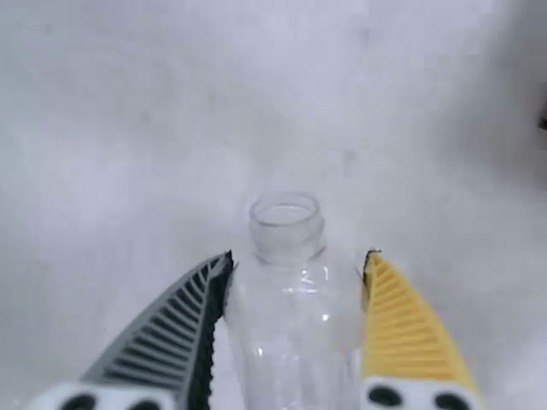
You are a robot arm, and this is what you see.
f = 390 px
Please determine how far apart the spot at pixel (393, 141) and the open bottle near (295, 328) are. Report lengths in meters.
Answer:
Roughly 0.086 m in a straight line.
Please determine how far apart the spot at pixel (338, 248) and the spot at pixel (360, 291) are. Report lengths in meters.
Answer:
Roughly 0.057 m in a straight line.
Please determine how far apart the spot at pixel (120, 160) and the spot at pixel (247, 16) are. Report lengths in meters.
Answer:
Roughly 0.075 m in a straight line.
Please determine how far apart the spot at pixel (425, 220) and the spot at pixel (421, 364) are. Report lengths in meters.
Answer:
Roughly 0.096 m in a straight line.
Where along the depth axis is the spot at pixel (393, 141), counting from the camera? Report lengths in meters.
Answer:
0.155 m from the camera.
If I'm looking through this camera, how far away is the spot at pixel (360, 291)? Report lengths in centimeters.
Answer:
11.6 cm from the camera.
